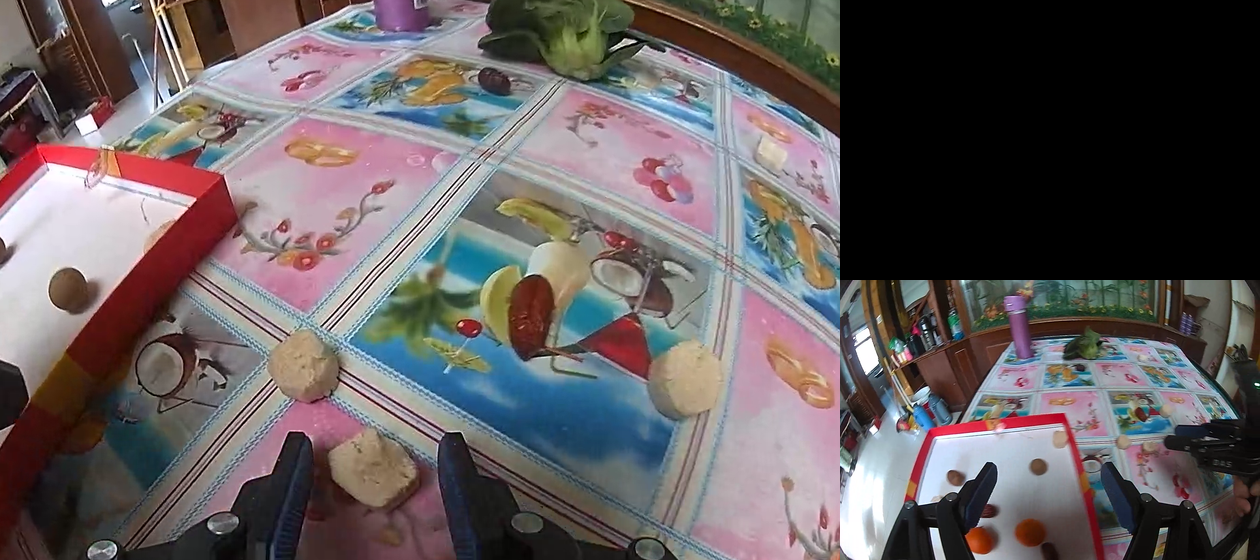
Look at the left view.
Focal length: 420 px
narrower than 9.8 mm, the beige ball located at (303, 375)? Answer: No
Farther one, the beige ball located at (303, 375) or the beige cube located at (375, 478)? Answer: beige ball
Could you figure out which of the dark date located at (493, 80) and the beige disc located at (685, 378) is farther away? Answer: dark date
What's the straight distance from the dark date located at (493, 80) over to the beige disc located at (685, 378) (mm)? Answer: 242
